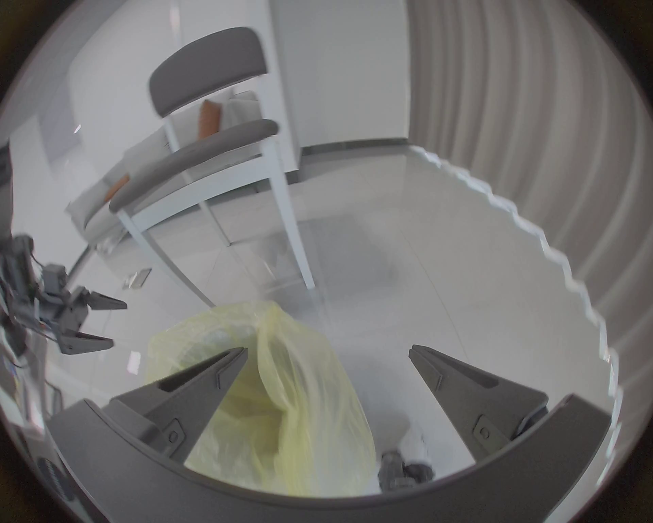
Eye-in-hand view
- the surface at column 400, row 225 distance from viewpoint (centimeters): 68.8
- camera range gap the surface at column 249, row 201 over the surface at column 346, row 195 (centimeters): 14.9
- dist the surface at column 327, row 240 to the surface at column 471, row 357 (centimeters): 59.7
